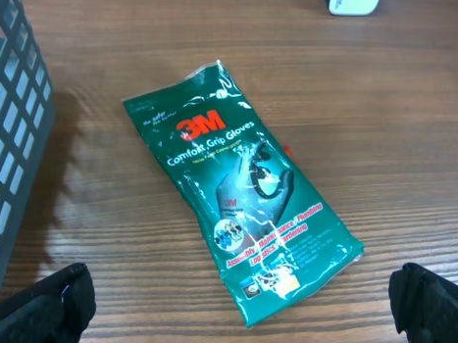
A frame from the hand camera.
For the fingertips to be even with the package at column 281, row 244, the arm must advance 17.8 cm.
With the gripper as reference, the package sits to the right.
